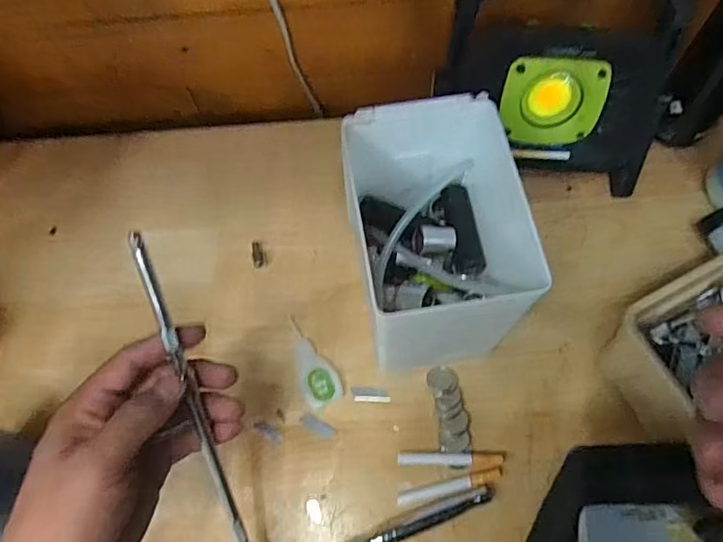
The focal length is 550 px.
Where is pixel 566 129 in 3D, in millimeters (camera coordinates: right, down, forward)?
(182, -126, 486)

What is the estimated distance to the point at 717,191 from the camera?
51.9 cm

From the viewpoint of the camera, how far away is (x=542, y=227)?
535mm

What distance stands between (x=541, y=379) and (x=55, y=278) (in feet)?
1.48

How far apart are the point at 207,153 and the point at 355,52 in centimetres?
18.8

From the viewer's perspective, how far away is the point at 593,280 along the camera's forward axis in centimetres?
50.4

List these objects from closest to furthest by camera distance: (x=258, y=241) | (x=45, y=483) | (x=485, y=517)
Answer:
1. (x=45, y=483)
2. (x=485, y=517)
3. (x=258, y=241)

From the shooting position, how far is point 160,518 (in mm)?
426

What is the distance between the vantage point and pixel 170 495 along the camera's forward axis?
434 mm

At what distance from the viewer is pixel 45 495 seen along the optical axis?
26.2 cm

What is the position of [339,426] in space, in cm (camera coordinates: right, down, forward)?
(-1.8, 12.8, 45.0)

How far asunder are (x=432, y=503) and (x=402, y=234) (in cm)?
21.3

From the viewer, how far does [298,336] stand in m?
0.48

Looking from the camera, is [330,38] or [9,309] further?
[330,38]

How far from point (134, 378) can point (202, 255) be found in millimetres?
221

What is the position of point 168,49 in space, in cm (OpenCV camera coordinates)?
(-19.7, -22.6, 55.5)

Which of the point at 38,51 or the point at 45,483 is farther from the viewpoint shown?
the point at 38,51

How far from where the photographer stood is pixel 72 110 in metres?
0.59

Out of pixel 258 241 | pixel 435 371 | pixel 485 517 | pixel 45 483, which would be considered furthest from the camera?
pixel 258 241

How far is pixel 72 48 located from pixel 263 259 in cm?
29.7

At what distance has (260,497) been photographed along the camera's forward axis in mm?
432

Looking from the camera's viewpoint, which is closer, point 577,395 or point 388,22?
point 577,395

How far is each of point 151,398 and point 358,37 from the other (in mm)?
422
